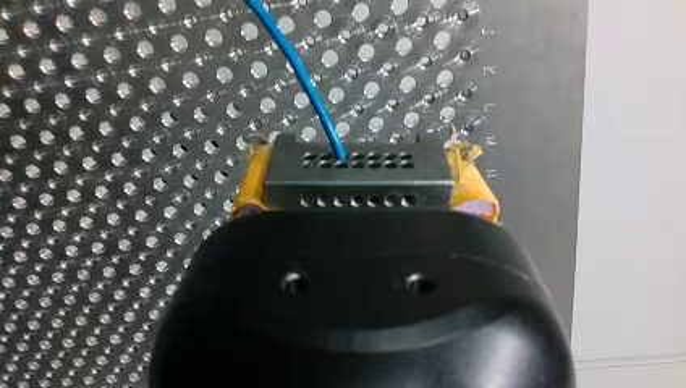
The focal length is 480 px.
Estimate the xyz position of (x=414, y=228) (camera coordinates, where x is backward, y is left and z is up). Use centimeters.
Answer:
(-8.7, -1.3, -0.5)

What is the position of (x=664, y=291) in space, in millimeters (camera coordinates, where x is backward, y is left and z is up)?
(-1114, -739, -212)

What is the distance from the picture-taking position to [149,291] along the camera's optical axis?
0.35 metres

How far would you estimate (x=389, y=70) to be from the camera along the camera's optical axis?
26.7 centimetres

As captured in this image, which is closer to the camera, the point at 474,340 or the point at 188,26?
the point at 474,340

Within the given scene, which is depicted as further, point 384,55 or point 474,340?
point 384,55

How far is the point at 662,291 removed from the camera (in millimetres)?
1114

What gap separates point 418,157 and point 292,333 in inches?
2.85

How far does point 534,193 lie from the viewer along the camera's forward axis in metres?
0.29

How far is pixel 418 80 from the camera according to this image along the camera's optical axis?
267 mm

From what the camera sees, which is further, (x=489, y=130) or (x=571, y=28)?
(x=489, y=130)

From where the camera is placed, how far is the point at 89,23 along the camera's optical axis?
26.6cm

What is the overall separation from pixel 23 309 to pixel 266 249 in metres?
0.37

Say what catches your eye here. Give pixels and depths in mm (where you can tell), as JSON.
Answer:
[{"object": "perforated table", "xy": [97, 162], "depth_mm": 305}, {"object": "blue cable", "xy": [300, 73]}, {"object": "grey connector", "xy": [356, 165], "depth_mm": 128}]

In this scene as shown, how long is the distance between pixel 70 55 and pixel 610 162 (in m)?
0.97

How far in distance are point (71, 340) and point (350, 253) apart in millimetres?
377

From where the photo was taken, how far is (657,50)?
26.67 inches

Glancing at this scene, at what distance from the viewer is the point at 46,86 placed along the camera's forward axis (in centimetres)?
28.5
